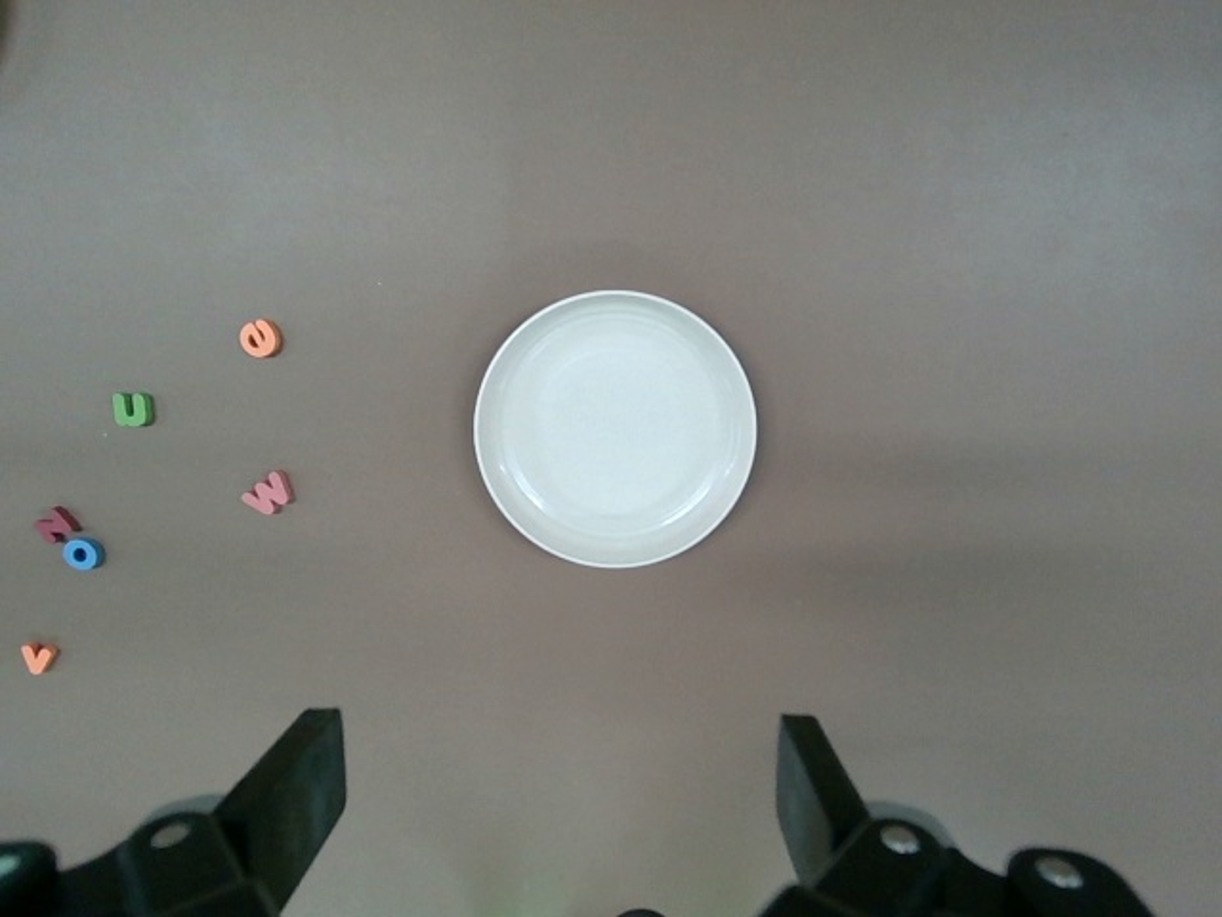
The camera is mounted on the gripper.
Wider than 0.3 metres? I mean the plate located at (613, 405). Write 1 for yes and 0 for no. 0
